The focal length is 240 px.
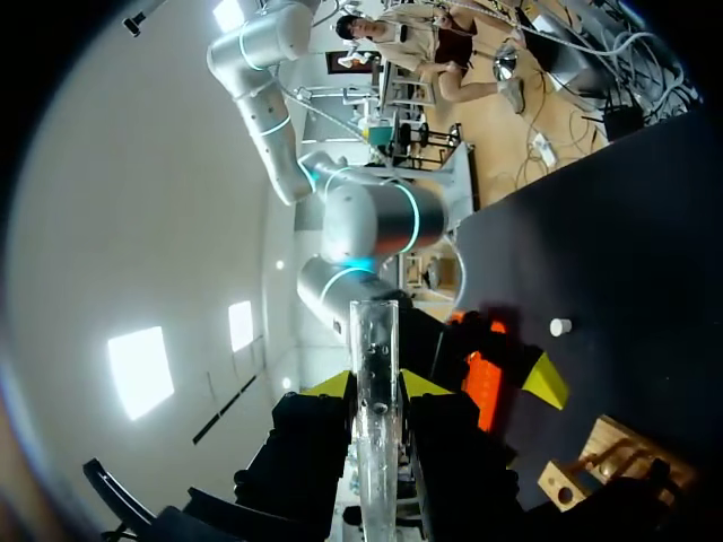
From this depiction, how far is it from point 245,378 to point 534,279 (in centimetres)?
351.1

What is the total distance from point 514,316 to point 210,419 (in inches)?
111.18

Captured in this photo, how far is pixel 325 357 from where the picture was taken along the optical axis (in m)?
5.189

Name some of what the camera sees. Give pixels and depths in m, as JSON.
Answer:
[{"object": "test tube", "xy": [374, 333], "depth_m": 0.119}]

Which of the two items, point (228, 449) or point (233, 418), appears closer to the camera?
point (228, 449)

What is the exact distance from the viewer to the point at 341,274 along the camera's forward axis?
1.014 feet

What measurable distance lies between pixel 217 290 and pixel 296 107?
441.0cm

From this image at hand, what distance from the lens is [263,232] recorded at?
360.6 cm

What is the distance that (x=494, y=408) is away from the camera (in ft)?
1.273

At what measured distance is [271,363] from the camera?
12.094 feet

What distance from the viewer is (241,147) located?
2.499 meters

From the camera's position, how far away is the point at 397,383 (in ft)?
0.397

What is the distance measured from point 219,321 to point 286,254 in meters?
2.549

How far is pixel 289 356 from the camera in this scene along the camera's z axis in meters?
4.716

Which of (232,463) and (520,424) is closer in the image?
(520,424)

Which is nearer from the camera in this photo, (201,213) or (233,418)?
(201,213)

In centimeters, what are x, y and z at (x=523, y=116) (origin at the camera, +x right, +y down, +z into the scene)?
(98.4, -108.7, 105.8)

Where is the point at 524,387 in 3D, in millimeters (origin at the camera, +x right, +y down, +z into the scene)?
(104, 73, 130)
